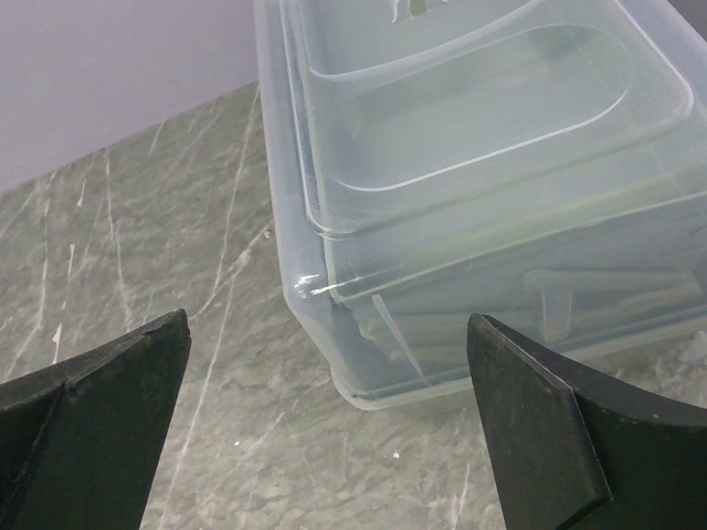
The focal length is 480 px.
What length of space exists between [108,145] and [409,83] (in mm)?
581

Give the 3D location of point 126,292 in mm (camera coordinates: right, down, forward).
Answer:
(-247, 29, 516)

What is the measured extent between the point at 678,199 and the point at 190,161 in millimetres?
534

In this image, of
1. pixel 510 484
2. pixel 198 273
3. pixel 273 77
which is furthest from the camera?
pixel 198 273

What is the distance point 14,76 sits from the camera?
22.48 inches

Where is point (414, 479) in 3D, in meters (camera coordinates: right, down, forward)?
(0.043, 0.152, 0.340)

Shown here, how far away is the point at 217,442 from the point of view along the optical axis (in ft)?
1.313

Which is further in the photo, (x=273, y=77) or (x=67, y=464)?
(x=273, y=77)

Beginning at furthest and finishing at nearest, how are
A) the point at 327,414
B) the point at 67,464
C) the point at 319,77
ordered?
the point at 327,414
the point at 319,77
the point at 67,464

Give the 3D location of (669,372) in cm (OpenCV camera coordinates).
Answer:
(21.3, 7.2, 32.3)

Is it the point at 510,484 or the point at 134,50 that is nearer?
the point at 510,484

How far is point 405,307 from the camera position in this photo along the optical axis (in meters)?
0.202

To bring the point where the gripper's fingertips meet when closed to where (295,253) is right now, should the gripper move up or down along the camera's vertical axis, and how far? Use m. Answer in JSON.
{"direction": "up", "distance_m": 0.023}

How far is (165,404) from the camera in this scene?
0.130 m

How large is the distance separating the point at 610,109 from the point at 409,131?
0.258ft

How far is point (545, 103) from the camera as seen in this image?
19.4cm

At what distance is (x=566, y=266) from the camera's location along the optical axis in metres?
0.199

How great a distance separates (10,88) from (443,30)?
0.594 meters

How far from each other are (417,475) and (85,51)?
0.588 meters

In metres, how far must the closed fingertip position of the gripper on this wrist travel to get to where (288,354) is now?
0.280

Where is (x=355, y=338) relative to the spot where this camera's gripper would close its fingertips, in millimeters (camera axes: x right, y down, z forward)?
(9, 14, 63)

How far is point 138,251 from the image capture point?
541mm

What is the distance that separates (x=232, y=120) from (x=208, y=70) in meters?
0.077

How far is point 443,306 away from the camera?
207mm

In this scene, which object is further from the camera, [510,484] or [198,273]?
[198,273]

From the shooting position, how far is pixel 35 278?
1.893ft

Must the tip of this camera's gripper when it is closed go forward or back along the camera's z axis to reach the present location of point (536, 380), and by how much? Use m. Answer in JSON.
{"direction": "back", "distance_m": 0.054}
